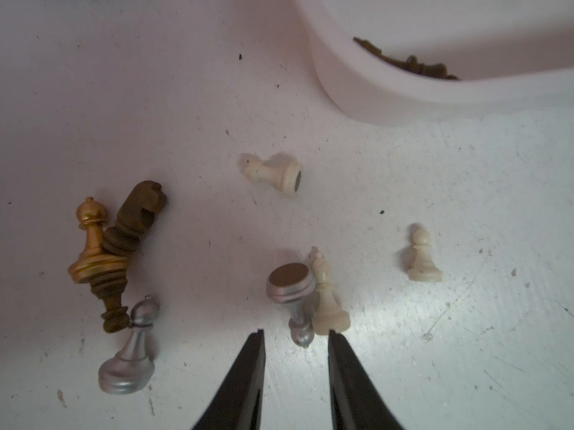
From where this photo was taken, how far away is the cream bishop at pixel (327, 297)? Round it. 13 cm
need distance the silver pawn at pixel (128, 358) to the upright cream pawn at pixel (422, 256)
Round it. 16 cm
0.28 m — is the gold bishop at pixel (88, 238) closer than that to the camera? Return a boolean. true
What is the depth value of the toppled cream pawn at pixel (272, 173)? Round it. 12 cm
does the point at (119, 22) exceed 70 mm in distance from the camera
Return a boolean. true
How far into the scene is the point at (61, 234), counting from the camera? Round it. 14 cm
